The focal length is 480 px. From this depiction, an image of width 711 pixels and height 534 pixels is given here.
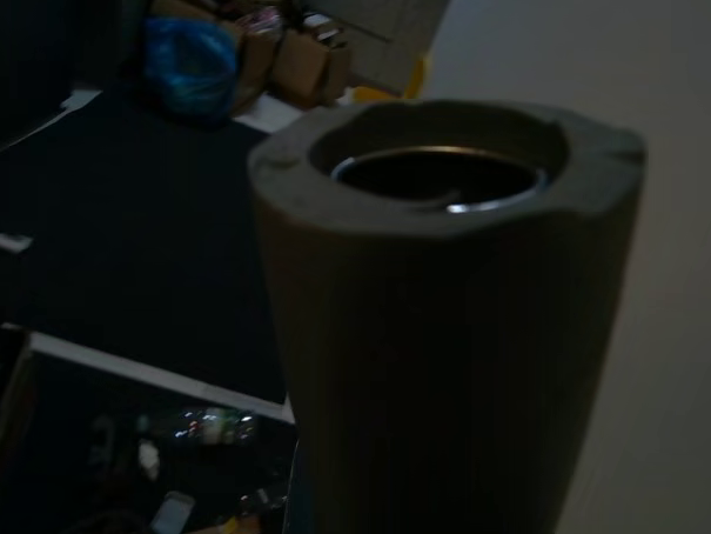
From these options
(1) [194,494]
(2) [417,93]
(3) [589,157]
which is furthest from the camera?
(2) [417,93]

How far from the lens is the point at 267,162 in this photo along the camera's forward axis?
0.082 m

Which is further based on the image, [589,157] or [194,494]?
[194,494]

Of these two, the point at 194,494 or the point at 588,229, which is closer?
the point at 588,229

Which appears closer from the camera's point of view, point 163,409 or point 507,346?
point 507,346

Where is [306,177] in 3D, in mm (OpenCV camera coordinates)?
(-8, -14, 73)

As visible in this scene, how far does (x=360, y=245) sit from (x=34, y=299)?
107.0 cm

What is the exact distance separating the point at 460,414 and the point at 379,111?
59 mm

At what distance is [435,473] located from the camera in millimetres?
74

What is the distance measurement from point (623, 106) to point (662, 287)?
0.240m

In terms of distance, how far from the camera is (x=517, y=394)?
71 mm

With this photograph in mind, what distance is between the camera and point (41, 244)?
3.407 ft

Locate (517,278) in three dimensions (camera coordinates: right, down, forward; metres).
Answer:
(0.021, 0.001, 0.063)

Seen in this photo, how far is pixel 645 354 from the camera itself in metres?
0.405

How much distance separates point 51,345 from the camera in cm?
86.3

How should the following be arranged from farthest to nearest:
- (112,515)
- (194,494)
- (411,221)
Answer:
(194,494), (112,515), (411,221)

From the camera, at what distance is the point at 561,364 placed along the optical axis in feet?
0.242

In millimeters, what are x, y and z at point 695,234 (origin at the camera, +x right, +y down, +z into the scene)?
(276, -26, 395)

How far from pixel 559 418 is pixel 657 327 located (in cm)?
38.9

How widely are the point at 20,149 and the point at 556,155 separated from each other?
152.0 cm

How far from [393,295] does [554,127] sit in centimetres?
5.4

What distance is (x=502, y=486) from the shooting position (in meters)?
0.077

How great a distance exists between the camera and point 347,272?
0.062 m
